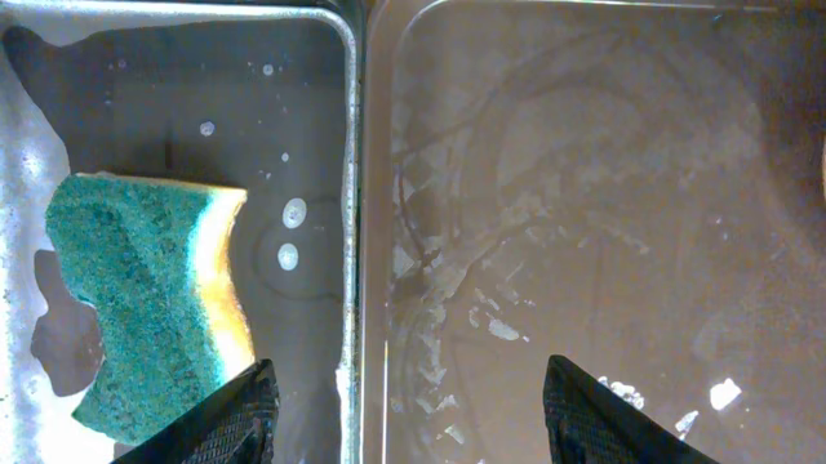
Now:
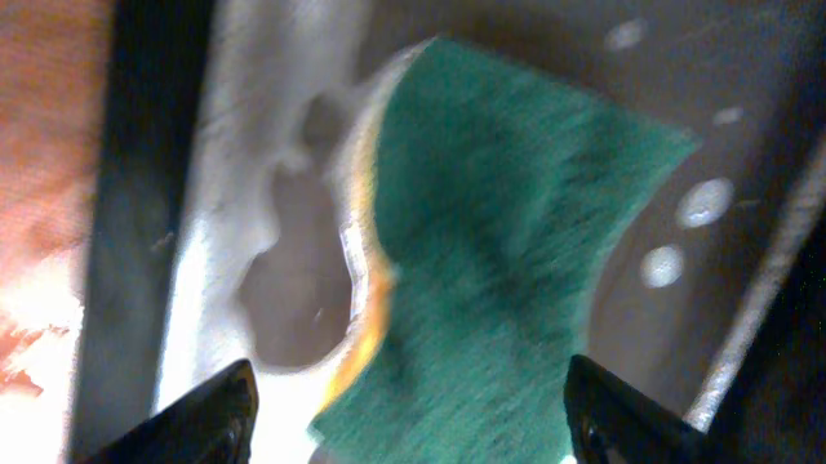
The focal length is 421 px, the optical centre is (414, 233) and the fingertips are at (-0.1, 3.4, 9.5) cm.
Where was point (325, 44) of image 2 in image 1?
[47, 183]
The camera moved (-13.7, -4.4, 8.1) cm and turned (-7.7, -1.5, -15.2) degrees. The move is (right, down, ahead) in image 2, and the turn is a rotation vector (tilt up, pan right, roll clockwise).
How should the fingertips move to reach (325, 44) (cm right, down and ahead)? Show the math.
Same point in image 1: (47, 183)
Lens distortion: small
Corrected for the turn = (47, 183) rotated by (7.7, 1.5, 15.2) degrees = (85, 31)
Shift in x = 85 - 325 = -240 px
Pixels from centre = 85 - 414 = -329 px
Depth = (focal length · move right - pixels from centre · move ahead) / shift = (421 · (-13.7) - (-329) · 8.1) / (-240) = (-5767.7 - (-2664.9)) / (-240) = -3102.8 / (-240) = 12.9 cm
Right of the camera = (x - centre x) · depth / focal length = (325 - 414) · 12.9 / 421 = -2.7 cm
Down from the camera = (y - centre y) · depth / focal length = (44 - 233) · 12.9 / 421 = -5.8 cm
Offset = (right, down, depth) - fingertips = (-2.7, -5.8, 12.9) - (-0.1, 3.4, 9.5) = (-2.6, -9.2, 3.4) cm
Would closing now pinch that exact spot? no
